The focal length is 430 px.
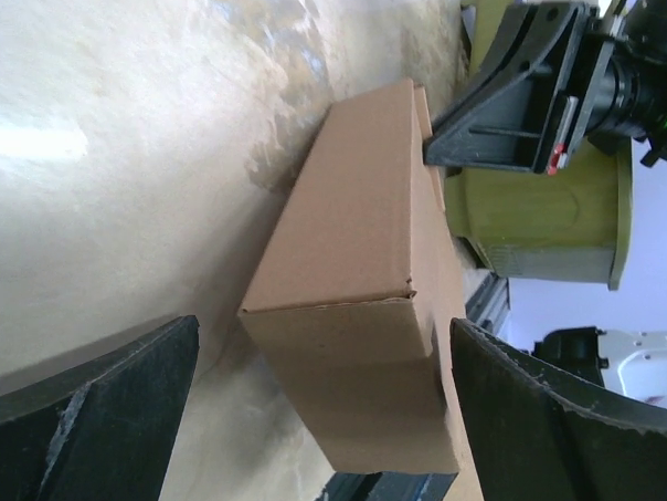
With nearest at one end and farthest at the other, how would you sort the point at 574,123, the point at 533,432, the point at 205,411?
the point at 533,432
the point at 205,411
the point at 574,123

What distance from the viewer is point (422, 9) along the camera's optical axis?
1.341ft

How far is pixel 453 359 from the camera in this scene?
140mm

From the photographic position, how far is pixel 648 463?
51 millimetres

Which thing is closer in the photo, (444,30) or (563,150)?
(563,150)

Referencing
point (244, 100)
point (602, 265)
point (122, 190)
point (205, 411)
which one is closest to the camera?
point (122, 190)

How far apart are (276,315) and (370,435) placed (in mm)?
65

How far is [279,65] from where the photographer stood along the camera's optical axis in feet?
0.715

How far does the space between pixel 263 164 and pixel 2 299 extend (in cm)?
11.9

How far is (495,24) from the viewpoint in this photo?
0.485m

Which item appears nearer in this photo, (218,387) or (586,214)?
(218,387)

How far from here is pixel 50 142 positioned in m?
0.125

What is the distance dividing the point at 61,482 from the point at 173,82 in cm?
13.5

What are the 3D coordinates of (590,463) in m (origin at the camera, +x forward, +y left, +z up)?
(0.064, -0.039, -0.033)

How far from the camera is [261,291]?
0.129 meters

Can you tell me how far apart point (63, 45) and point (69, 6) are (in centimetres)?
1.3

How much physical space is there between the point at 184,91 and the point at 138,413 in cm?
11.9

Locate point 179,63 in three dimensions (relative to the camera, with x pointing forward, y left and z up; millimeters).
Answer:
(165, 58, 71)

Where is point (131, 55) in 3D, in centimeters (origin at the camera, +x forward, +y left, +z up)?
(14.8, 6.9, 6.6)

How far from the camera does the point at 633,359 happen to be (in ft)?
1.390

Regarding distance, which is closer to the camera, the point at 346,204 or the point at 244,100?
the point at 346,204

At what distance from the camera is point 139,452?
0.347 ft

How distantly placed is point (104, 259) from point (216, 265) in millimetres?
49
